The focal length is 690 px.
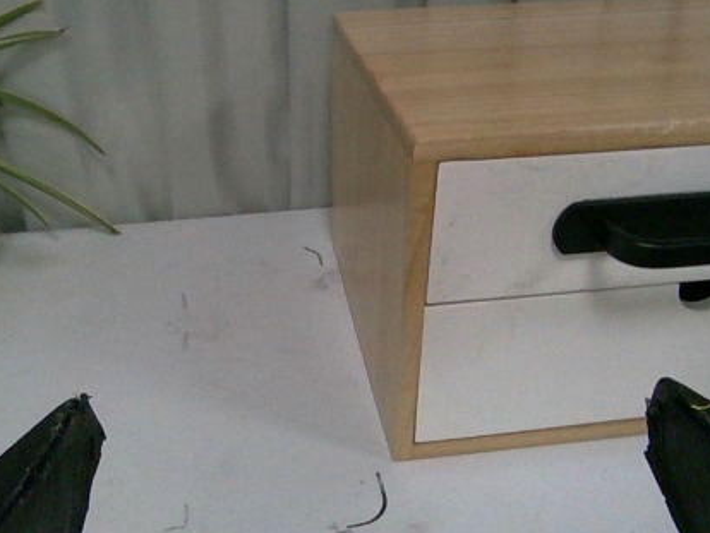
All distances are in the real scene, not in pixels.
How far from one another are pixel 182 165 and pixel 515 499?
0.406 m

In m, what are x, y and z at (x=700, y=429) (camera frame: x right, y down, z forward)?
(0.044, 0.021, 0.093)

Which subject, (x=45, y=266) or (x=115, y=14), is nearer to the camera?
(x=115, y=14)

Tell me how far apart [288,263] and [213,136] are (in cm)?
13.7

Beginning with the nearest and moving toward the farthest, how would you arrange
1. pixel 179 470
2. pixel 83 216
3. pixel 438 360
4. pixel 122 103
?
pixel 438 360, pixel 179 470, pixel 122 103, pixel 83 216

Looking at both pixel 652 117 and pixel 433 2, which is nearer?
pixel 652 117

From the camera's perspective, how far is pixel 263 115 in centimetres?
61.2

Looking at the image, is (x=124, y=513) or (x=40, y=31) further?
(x=40, y=31)

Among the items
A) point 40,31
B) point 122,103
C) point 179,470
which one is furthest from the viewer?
point 122,103

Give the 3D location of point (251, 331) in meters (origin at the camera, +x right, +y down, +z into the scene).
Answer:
(-0.080, 0.050, 0.521)

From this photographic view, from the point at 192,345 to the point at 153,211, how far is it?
0.645ft

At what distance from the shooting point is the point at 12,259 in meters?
0.587

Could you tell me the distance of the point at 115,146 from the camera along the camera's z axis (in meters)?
0.602

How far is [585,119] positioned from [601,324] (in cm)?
11.7

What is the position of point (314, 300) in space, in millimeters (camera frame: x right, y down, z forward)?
(-34, 28, 556)

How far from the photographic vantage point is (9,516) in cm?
7.2

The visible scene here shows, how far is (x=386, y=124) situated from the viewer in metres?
0.355

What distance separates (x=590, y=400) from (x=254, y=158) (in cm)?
36.6

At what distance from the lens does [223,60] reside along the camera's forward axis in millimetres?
576

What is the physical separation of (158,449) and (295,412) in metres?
0.091

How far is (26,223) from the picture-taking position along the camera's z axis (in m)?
0.626

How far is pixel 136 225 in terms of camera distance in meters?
0.647

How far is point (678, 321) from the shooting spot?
0.392 meters
